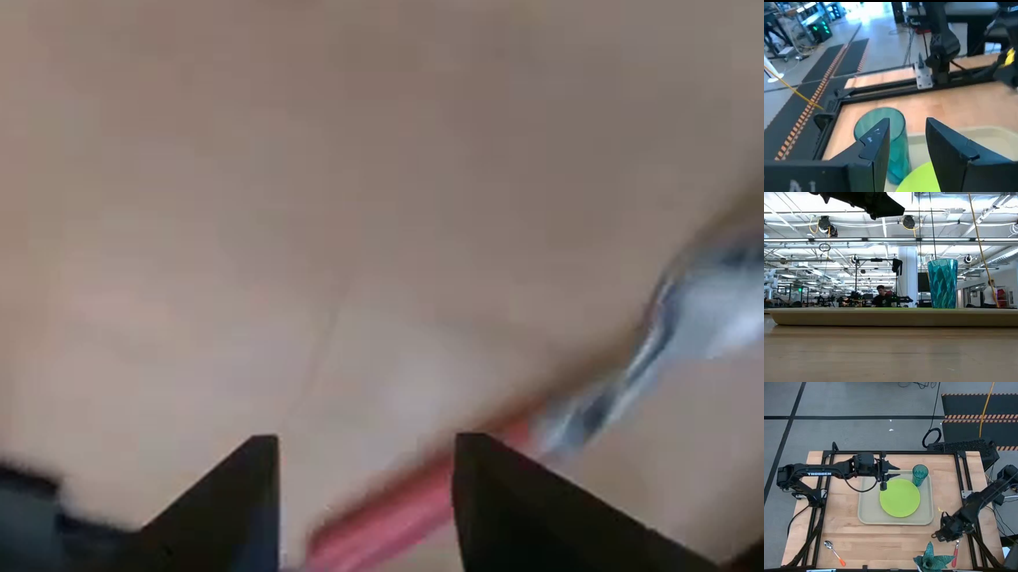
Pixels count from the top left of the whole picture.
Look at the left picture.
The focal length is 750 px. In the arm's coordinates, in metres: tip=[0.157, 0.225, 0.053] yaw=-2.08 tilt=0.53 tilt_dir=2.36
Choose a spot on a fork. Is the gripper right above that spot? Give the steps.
Fork: pixel (635, 378)
Spot straight below the gripper: (391, 212)
Offset right in the picture ≈ 0.058 m
Offset up in the picture ≈ -0.036 m
Picture right, in the arm's axes = (cos(yaw), sin(yaw)) = (cos(-2.08), sin(-2.08)) = (-0.487, -0.873)
Picture up, in the arm's axes = (-sin(yaw), cos(yaw)) = (0.873, -0.487)
Move = offset right * picture right + offset up * picture up = 0.058 * (-0.487, -0.873) + (-0.036) * (0.873, -0.487) = (-0.060, -0.033) m
Goal = tip + move = (0.157, 0.225) + (-0.060, -0.033) = (0.097, 0.192) m
Length of the move = sqrt((-0.060)^2 + (-0.033)^2) = 0.068 m
Lined up (within 0.02 m)? 0.068 >= 0.02, so no
